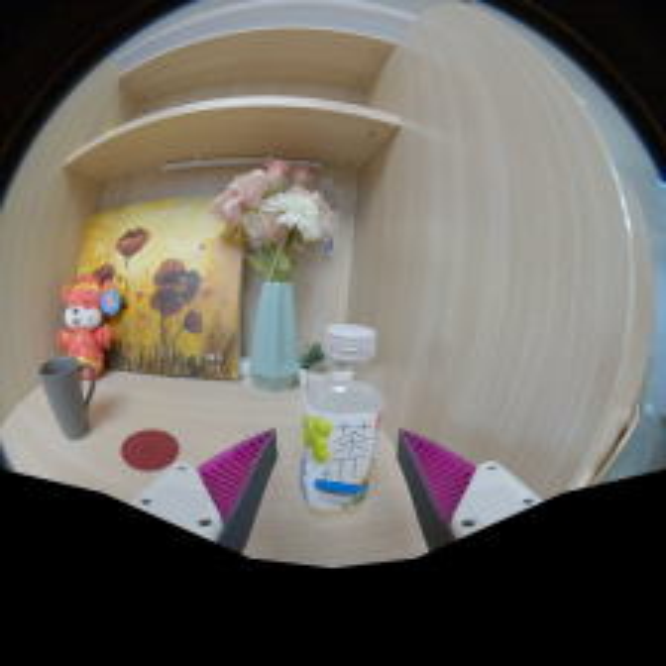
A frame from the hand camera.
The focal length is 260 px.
### What's the camera depth reading for the surface at [506, 227] (centimetres)? Tell me briefly.
About 15.4 centimetres.

### Looking at this photo, what's the depth of the surface at [322, 111] (centimetres)? Tell me briefly.
About 30.0 centimetres.

### In three-dimensional space, how far apart are the surface at [367, 316] and the surface at [506, 227] (centimetres)? Tell me briefly.
I'd say 33.9 centimetres.

### Distance to the surface at [367, 316] exceeds distance to the surface at [376, 480] by how much (centimetres)? Tell me briefly.
Roughly 21.9 centimetres farther from the camera.

### Distance from camera to the surface at [298, 289]: does it exceed 32 centimetres?
Yes.

### From where this photo was taken, how far away is the surface at [325, 144] (centimetres)? Tell me briefly.
Close to 42.1 centimetres.

### how far away is the surface at [263, 355] from the camera in this shot
(Unit: centimetres) Tell me briefly.
Looks like 44.6 centimetres.

